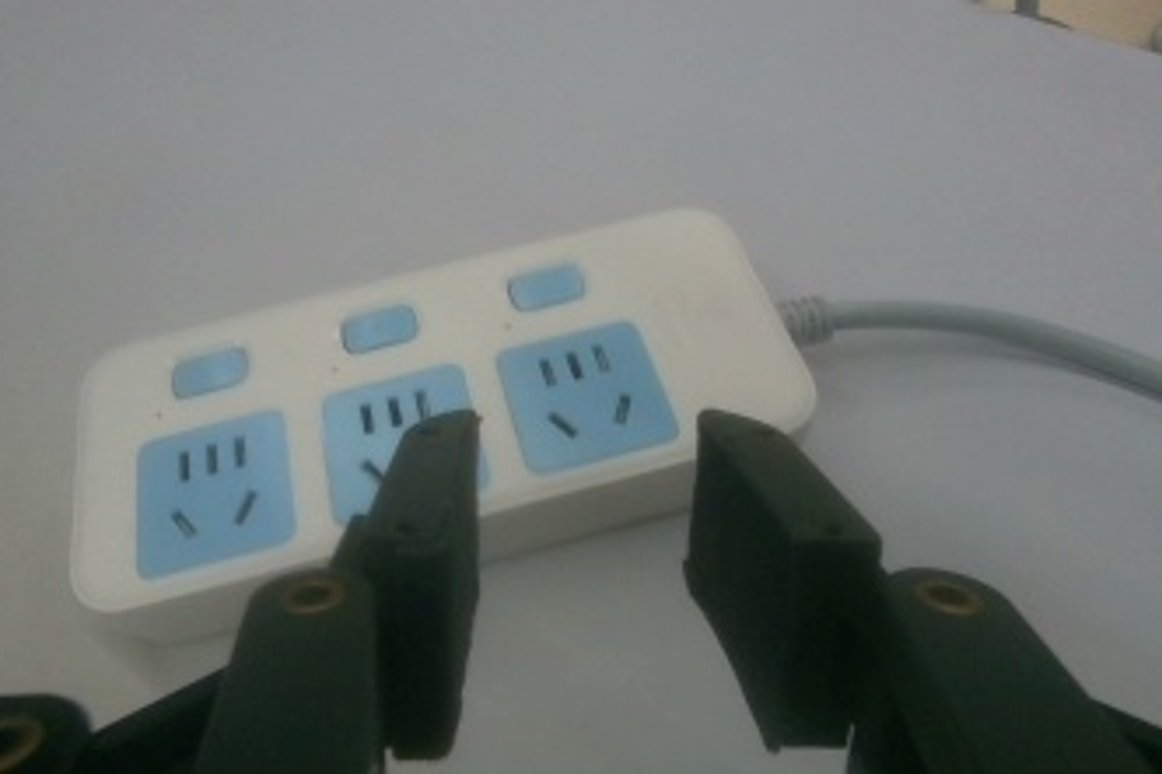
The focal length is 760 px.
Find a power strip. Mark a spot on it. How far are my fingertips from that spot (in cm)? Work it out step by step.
Where the fingertips would meet: at (580, 464), depth ≈ 11.2 cm
Power strip: at (589, 334), depth ≈ 18.0 cm
Ahead = object depth - fingertip depth = 18.0 - 11.2 = 6.8 cm
Right of the fingertips ≈ 0.8 cm
Down from the fingertips ≈ -2.7 cm
Straight-line distance = √(ahead² + right² + down²) = √(6.8² + 0.8² + (-2.7)²) = 7.4 cm
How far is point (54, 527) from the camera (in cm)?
19.9
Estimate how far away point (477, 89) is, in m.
0.275
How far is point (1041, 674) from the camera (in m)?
0.059
